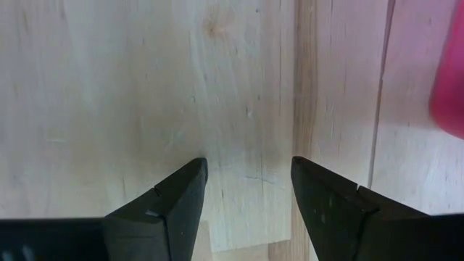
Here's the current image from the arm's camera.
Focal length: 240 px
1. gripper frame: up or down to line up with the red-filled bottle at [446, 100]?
up
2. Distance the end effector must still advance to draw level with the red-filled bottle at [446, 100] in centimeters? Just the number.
1.6
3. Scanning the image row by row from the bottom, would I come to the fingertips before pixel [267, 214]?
No.
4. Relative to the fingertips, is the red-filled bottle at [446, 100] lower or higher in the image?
Higher.
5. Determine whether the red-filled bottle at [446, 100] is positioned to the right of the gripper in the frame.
Yes.
